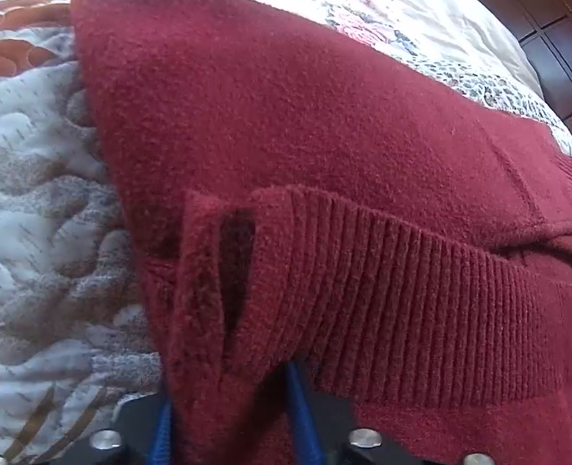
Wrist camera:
Relative to the camera, pixel (x=345, y=341) sits at a depth of 5.0 inches.
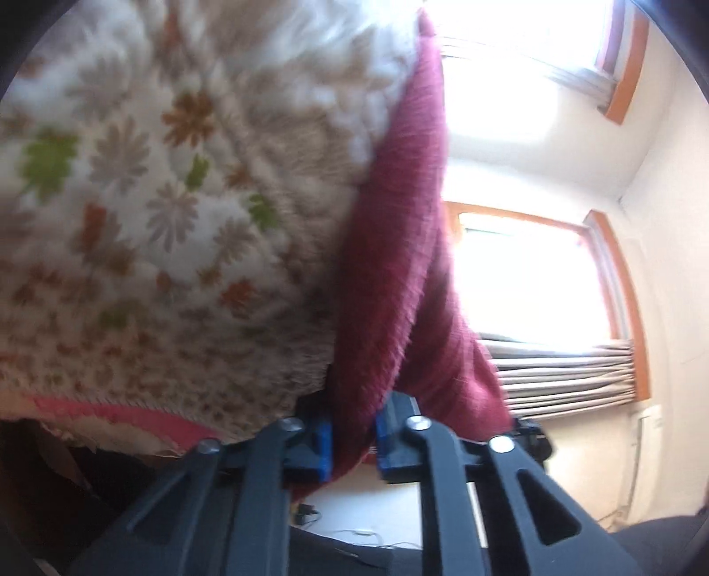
Relative to the camera, pixel (x=541, y=398) sits at a depth of 42.0 inches.
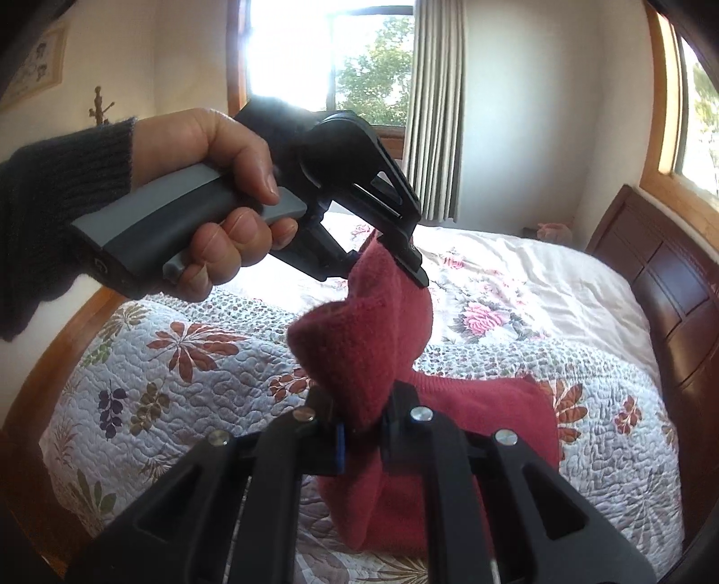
Relative to the camera, pixel (x=524, y=281) sits at a depth of 33.2 inches.
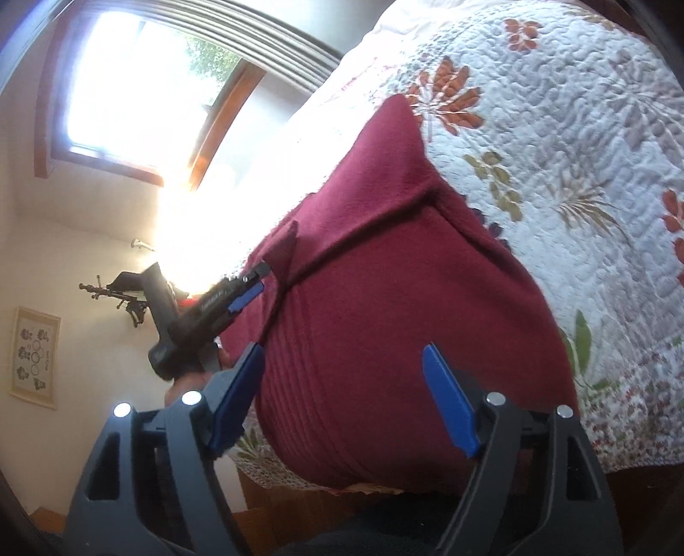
Relative to the camera, pixel (x=383, y=80) sits at a depth of 25.0 inches.
